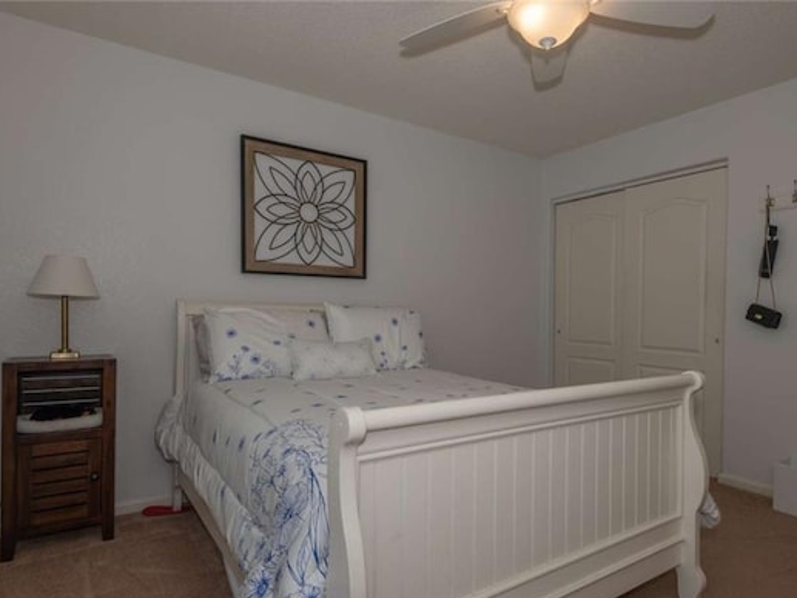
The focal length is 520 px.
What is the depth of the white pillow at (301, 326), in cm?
280.3
